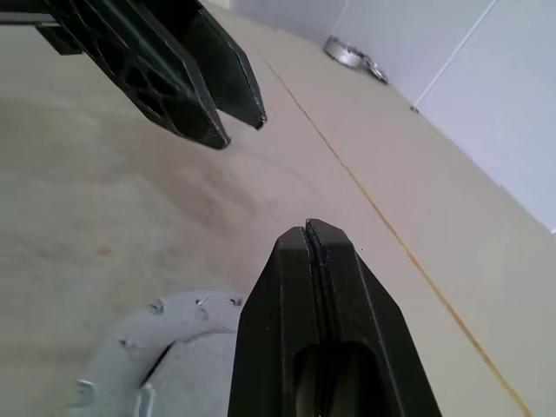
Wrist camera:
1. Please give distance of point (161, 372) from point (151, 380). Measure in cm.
About 0.4 cm.
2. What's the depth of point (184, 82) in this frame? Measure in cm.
Its depth is about 11.1 cm.
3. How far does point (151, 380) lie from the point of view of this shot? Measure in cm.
13.9 cm from the camera.
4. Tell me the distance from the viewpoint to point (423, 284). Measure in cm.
The depth is 29.1 cm.
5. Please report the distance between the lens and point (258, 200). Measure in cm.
Looks like 27.8 cm.
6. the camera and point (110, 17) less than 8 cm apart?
no
